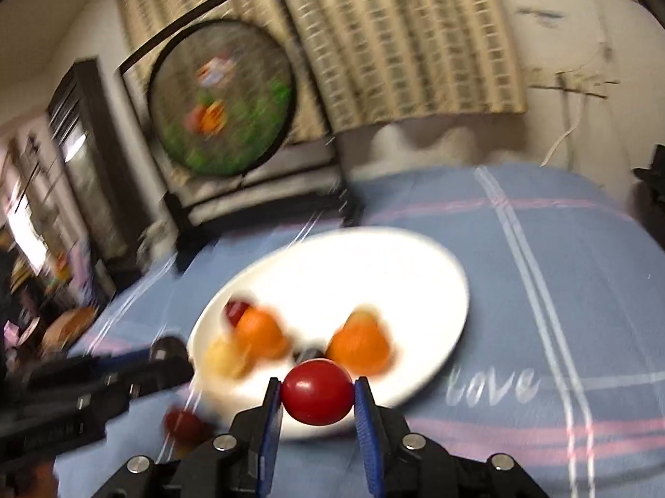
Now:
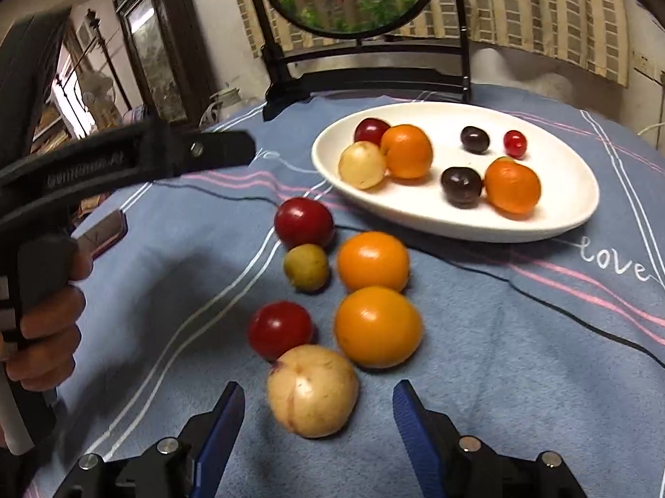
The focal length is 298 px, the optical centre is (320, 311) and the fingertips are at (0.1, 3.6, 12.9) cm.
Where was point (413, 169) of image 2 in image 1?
[271, 348]
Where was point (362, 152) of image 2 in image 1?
[221, 348]
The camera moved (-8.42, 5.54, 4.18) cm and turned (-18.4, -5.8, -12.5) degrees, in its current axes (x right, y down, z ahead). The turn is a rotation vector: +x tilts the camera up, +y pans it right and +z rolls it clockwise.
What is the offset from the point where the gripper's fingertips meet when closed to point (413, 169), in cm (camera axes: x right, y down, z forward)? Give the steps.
Match in image 1: (271, 348)
Lens distortion: too large to triangulate
Depth ≈ 19.8 cm
Right of the camera ≈ 7.0 cm
Down from the camera ≈ -10.6 cm
Offset = (right, down, depth) - fingertips = (7.0, -10.6, 19.8) - (0.1, 3.6, 12.9) = (6.9, -14.2, 6.9) cm
Between the fingers? no
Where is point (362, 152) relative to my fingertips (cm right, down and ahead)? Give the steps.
Match in image 1: (221, 348)
Lens distortion: too large to triangulate
Depth ≈ 19.0 cm
Right of the camera ≈ 3.0 cm
Down from the camera ≈ -11.4 cm
Offset = (right, down, depth) - fingertips = (3.0, -11.4, 19.0) - (0.1, 3.6, 12.9) = (2.9, -15.0, 6.1) cm
Between the fingers? no
